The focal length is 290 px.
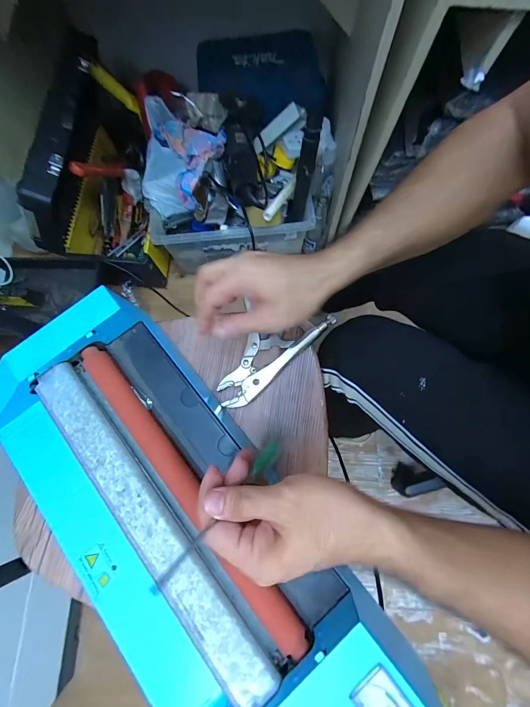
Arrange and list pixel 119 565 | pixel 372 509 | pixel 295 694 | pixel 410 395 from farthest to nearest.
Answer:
pixel 410 395 > pixel 119 565 > pixel 295 694 > pixel 372 509

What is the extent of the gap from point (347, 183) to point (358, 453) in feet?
2.135

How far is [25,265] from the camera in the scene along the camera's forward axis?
30.38 inches

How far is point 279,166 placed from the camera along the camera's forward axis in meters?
0.746

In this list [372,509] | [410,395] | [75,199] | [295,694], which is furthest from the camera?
[75,199]

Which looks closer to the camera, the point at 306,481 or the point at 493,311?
the point at 306,481

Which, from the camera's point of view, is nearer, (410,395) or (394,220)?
(394,220)

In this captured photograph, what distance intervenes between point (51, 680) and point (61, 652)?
0.044m

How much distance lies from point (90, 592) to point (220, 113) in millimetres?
946

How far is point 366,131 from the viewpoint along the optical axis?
0.522 metres

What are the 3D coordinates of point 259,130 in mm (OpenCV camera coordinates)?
(-15, -550, 722)

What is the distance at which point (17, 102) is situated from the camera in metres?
0.791

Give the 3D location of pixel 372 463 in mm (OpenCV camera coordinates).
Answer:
(281, 287, 764)

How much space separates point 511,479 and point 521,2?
0.561 meters

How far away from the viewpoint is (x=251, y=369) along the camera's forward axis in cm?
37.5

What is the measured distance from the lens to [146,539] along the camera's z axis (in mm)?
258

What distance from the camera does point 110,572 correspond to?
0.282 metres

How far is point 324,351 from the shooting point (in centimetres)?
40.0

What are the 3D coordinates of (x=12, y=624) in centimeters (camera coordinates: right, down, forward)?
(-58.1, 62.2, 67.2)

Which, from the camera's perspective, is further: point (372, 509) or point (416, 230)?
point (416, 230)

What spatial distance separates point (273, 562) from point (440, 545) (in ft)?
0.377

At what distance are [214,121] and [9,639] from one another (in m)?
1.296

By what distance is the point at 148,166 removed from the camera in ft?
2.265
